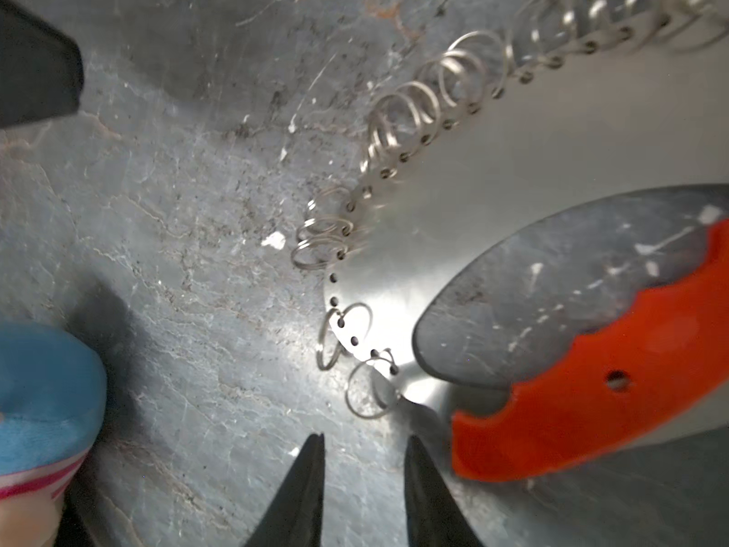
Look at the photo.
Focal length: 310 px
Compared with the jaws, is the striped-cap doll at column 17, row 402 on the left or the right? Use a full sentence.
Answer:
To line up with the striped-cap doll at column 17, row 402, the gripper must shift left.
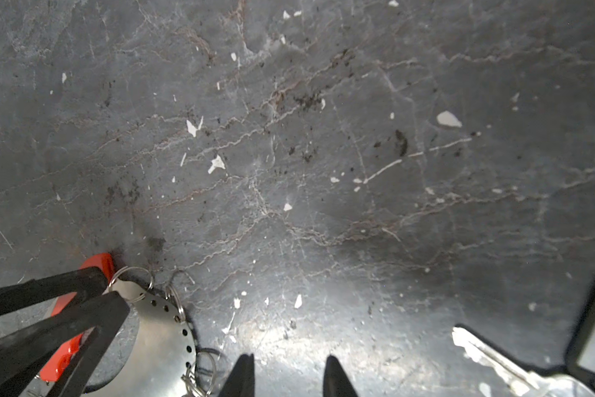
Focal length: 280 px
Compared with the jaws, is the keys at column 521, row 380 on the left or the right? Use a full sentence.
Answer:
To line up with the keys at column 521, row 380, the gripper must shift right.
